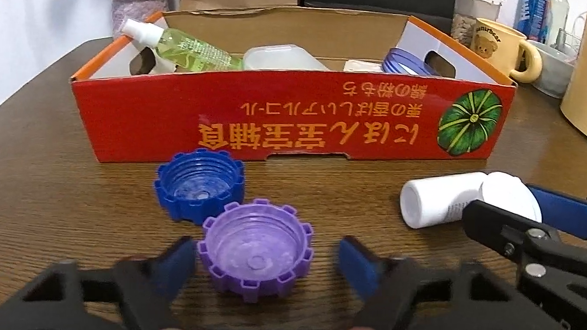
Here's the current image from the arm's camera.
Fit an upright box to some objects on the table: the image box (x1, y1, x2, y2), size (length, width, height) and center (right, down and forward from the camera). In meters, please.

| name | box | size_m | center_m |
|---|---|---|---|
| purple plastic gear cap | [197, 199, 313, 302] | [0.053, 0.051, 0.022] | [-0.018, 0.045, 0.155] |

